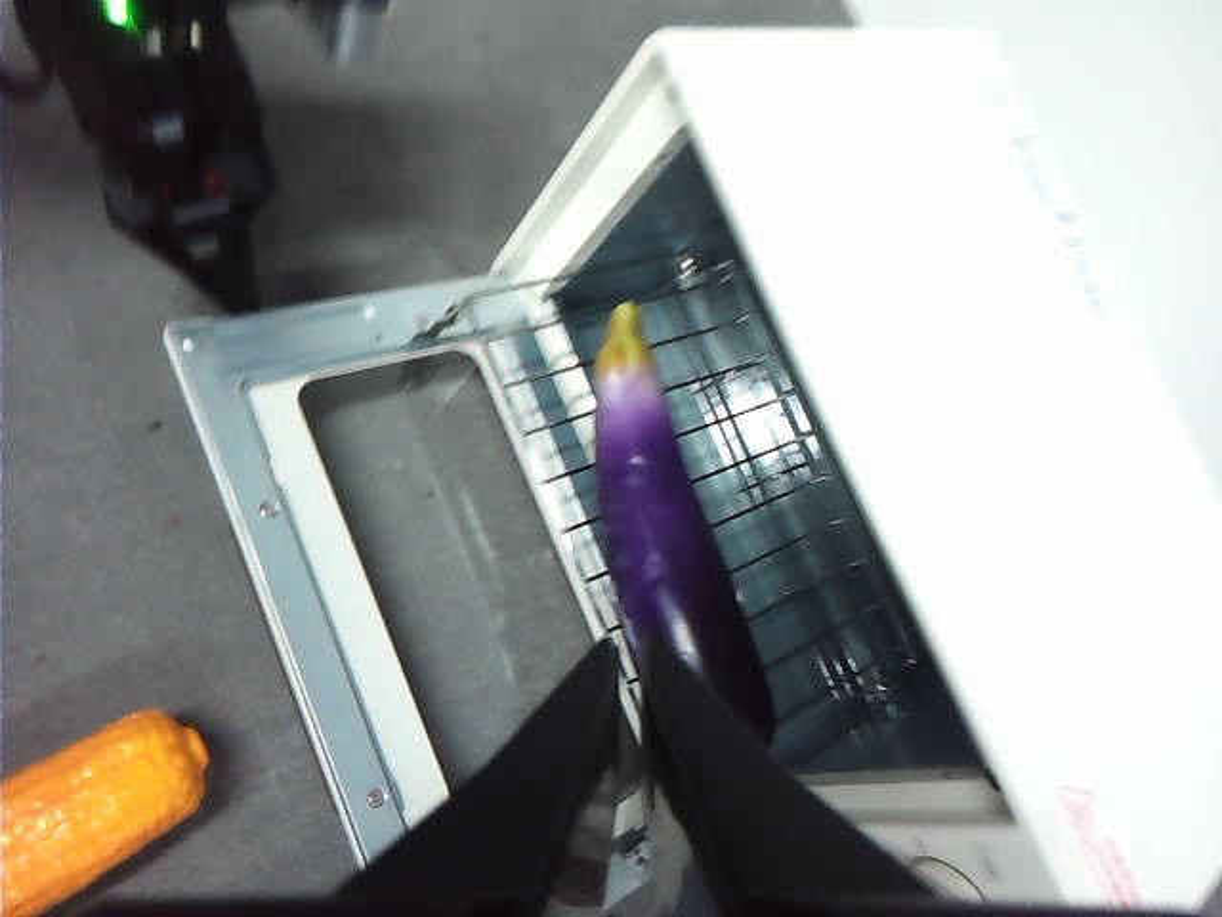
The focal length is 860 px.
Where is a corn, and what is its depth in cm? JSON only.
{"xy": [107, 793], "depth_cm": 28.9}
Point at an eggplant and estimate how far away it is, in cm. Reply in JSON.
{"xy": [663, 558], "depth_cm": 34.0}
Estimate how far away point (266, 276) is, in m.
0.421
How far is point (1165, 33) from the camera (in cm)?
56.0
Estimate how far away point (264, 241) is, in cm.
42.6
